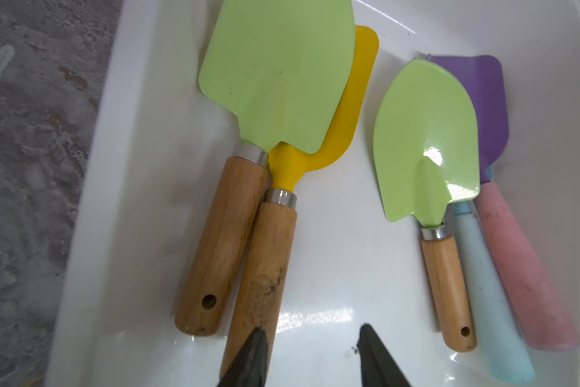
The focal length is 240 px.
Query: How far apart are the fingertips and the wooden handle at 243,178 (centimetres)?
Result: 7.2 centimetres from the fingertips.
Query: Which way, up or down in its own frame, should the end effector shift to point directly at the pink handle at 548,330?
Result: Move down.
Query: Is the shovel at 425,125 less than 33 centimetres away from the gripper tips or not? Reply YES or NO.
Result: YES
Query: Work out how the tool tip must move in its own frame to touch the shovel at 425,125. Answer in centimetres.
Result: You'd move 7.5 centimetres to the right, 5.6 centimetres up and 10.1 centimetres forward.
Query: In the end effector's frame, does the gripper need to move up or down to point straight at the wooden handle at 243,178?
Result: Go up.
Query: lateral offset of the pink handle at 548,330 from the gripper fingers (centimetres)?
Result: It comes to 13.7 centimetres to the right.
